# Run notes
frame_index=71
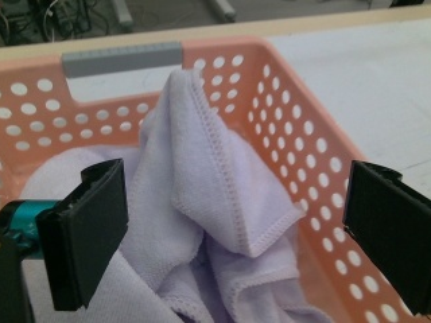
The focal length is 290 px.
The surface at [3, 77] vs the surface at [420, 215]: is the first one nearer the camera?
no
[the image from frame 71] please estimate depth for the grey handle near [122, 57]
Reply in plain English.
Maybe 7.5 inches.
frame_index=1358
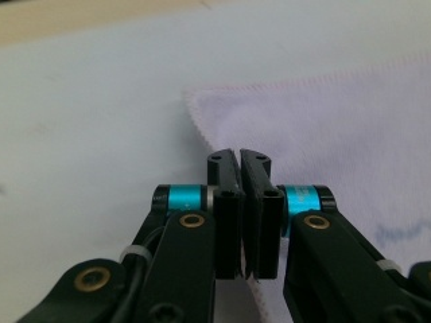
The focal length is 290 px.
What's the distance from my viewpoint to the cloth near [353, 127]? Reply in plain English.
Looks like 5.4 inches.
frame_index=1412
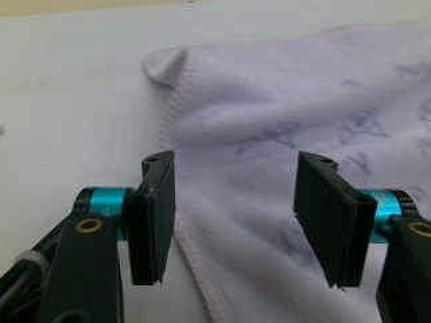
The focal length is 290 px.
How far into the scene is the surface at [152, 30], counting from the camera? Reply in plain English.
It's 7.3 inches away.
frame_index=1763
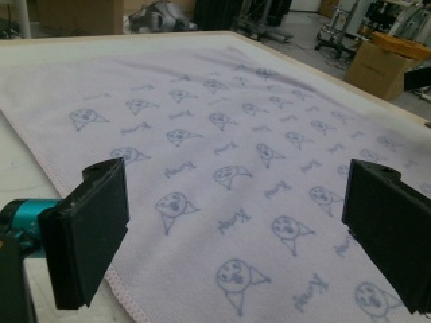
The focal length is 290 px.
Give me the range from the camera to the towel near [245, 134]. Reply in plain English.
It's 11.0 inches away.
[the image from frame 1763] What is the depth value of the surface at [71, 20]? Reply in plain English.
Approximately 79.3 inches.
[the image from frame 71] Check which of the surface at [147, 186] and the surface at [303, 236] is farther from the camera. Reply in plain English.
The surface at [303, 236], it's more distant.
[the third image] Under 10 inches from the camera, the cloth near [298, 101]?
yes
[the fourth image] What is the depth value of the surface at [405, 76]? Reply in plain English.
13.8 inches or so.
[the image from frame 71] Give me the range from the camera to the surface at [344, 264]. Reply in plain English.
7.2 inches, roughly.
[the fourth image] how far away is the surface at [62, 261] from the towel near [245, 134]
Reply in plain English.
I get 9.0 inches.
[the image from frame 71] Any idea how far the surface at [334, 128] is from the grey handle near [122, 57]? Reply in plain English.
I'd say 5.5 inches.
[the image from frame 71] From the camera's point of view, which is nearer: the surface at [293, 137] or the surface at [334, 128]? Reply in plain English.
The closer one is the surface at [334, 128].
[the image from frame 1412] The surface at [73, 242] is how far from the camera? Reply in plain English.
Around 2.4 inches.
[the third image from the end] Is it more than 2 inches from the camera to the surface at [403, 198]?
yes
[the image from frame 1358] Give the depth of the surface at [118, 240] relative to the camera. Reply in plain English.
It's about 4.5 inches away.
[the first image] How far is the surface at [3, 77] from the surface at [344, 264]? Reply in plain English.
Estimated: 9.8 inches.
